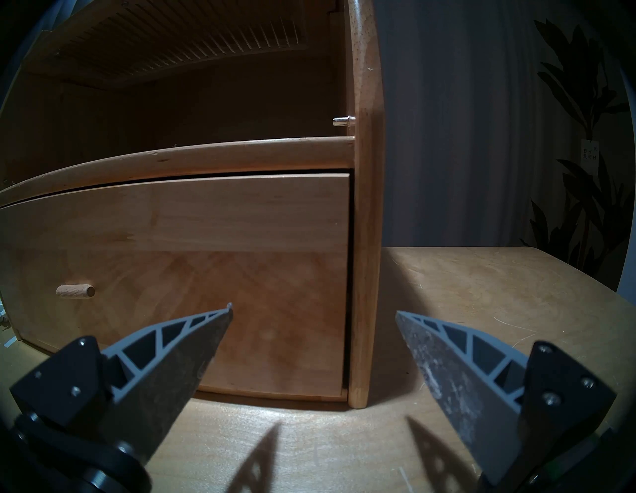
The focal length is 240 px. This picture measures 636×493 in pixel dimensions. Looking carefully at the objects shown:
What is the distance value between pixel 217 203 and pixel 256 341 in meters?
0.09

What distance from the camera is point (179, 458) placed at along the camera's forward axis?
0.12 metres

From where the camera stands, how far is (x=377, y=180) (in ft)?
0.36

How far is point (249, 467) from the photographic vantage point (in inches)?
4.64

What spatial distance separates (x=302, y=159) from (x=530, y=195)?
1247 mm

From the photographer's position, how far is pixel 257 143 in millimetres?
111

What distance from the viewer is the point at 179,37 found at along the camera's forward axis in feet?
0.78

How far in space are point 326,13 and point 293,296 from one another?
0.899 ft

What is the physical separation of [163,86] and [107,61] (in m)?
0.19

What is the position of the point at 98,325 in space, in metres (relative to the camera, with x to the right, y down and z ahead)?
(-0.158, 0.059, 0.150)

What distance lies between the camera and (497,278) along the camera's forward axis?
0.34m

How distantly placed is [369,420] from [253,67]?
0.53 m

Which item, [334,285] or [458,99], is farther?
[458,99]

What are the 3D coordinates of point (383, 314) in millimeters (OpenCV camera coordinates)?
(78, 79, 267)

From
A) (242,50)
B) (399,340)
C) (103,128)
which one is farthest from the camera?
(103,128)

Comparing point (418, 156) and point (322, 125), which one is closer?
point (322, 125)

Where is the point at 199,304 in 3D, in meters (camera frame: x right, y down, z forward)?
(-0.068, 0.035, 0.138)

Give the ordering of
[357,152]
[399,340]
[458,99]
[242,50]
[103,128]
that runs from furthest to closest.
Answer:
[458,99] → [103,128] → [242,50] → [399,340] → [357,152]

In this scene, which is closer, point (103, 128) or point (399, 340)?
point (399, 340)

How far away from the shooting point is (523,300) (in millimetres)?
275

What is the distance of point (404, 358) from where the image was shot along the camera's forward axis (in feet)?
0.66

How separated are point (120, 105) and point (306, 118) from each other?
33.3cm

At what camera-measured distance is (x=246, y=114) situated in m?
0.43
